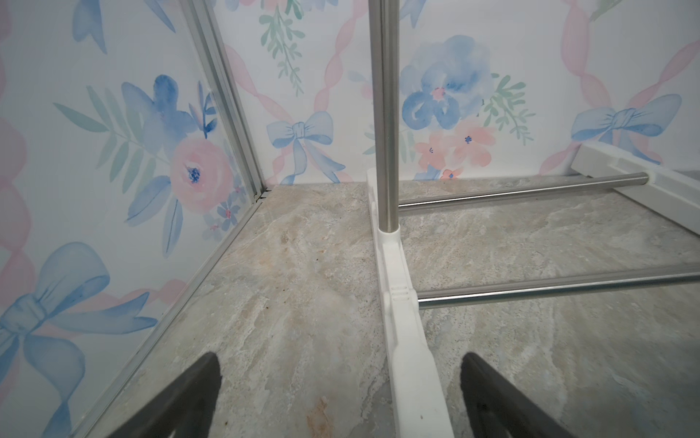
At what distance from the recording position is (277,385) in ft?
0.713

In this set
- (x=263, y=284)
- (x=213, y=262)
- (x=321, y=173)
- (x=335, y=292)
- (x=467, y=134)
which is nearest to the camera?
(x=335, y=292)

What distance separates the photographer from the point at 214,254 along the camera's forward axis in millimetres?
418

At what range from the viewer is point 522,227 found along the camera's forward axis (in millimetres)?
339

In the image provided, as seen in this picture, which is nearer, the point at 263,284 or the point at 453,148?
the point at 263,284

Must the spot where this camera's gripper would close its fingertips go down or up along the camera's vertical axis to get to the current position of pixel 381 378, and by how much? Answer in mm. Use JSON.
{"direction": "down", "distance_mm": 73}

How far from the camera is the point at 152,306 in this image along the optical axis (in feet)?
1.105

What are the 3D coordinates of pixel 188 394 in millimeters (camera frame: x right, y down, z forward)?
(-48, 49, 75)

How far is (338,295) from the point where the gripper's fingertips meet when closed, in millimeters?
189

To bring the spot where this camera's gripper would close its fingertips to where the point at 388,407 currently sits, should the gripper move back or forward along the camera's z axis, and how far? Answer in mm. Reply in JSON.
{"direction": "forward", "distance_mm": 97}

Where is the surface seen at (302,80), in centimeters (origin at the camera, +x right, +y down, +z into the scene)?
(-7.8, -24.6, 44.9)

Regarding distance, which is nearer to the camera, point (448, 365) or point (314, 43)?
point (448, 365)

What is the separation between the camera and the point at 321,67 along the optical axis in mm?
435

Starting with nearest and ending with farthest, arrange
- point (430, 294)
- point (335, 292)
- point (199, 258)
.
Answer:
point (430, 294) < point (335, 292) < point (199, 258)

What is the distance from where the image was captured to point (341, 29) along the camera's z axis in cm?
40.2

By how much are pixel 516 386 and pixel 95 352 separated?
0.421 metres

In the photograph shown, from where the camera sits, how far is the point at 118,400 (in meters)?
0.225

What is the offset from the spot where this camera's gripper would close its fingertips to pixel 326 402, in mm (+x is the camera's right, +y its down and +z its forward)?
(-15, 87, 106)

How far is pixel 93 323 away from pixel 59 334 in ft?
0.094

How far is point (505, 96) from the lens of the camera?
42.2cm

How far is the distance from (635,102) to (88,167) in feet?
2.558

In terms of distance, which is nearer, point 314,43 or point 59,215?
point 59,215

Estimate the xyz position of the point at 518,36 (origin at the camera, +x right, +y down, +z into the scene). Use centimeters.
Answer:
(26.8, -27.0, 37.7)

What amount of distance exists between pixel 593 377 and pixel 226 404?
30.2 centimetres

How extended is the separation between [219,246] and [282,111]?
27.1cm

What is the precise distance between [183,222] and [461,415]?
0.423m

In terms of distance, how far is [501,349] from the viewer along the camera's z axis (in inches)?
8.57
